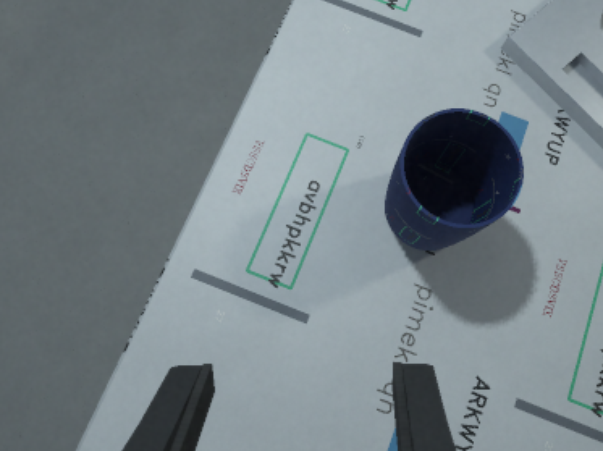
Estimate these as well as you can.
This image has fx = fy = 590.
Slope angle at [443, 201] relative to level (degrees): 0
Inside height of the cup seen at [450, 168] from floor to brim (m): 0.064
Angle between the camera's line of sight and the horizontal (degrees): 79
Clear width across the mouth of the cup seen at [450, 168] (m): 0.046
